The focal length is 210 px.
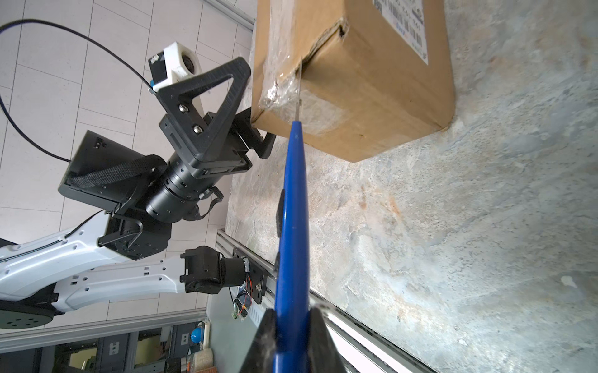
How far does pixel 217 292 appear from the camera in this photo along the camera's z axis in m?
0.464

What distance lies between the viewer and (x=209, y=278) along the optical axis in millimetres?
436

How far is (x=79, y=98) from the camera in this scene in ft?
1.911

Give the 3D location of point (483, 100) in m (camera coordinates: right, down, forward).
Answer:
(0.173, -0.084, 0.186)

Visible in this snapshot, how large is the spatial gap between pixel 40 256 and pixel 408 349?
0.451 metres

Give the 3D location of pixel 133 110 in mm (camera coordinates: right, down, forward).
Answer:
(-476, -264, 645)

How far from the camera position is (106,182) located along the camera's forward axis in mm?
211

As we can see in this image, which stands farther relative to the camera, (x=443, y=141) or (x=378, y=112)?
(x=443, y=141)

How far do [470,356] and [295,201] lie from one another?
0.205m

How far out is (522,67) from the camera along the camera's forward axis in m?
0.169

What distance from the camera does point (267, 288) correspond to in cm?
44.9

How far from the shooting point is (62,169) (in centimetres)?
57.2

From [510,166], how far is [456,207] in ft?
0.152

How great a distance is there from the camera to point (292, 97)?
164mm

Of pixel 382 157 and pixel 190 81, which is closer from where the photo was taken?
pixel 190 81

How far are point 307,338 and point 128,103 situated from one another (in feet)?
2.680

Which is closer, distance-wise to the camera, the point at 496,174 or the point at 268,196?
the point at 496,174
